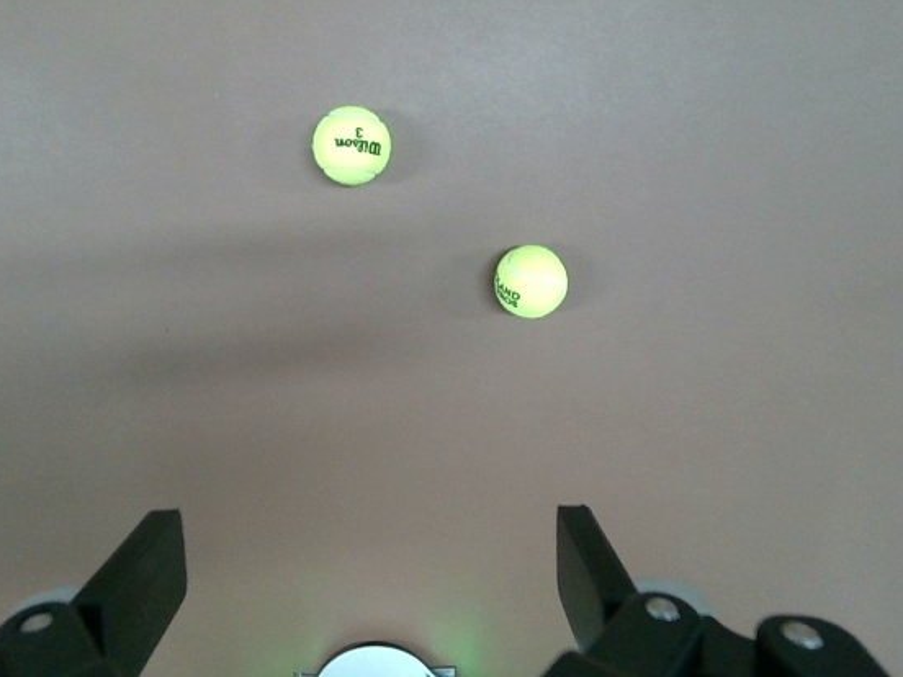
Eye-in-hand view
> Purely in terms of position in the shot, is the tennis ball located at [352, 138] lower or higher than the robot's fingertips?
The tennis ball located at [352, 138] is higher in the shot.
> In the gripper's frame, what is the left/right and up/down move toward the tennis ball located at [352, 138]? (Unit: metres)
You'd move 0.037 m to the left and 0.142 m up.
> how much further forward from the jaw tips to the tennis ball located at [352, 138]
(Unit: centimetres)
The tennis ball located at [352, 138]: 39.2 cm.
